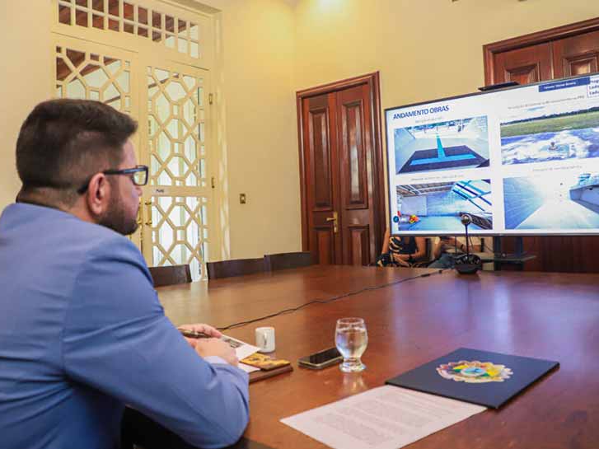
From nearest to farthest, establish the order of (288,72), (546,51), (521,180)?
(521,180) → (546,51) → (288,72)

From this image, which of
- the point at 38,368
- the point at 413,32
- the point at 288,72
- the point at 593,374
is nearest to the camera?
the point at 38,368

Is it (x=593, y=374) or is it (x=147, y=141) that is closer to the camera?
(x=593, y=374)

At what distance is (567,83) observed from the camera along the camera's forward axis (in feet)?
8.80

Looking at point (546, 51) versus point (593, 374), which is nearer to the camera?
point (593, 374)

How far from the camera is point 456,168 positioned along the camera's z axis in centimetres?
297

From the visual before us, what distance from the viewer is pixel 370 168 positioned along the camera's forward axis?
4.91m

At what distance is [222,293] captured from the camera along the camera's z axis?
1.98 meters

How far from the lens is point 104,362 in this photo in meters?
0.69

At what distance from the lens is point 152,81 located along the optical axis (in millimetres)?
4384

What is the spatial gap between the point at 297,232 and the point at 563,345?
14.8 feet

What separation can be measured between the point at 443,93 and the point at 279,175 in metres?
1.91

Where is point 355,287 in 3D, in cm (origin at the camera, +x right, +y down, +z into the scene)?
(23, 26, 200)

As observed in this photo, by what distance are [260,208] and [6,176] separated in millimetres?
2347

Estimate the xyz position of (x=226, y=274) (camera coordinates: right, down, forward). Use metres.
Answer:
(-0.38, 0.26, 2.61)

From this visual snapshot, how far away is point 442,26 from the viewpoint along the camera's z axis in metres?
4.40

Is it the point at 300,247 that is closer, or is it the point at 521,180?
the point at 521,180

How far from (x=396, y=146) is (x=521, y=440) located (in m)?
2.74

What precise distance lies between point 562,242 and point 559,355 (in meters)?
3.23

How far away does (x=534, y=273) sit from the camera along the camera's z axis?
7.50ft

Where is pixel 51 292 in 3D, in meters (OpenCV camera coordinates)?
(-0.34, 0.09, 0.70)

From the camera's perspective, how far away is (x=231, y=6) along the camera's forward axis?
4.94 meters

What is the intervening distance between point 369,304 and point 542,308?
1.70 feet
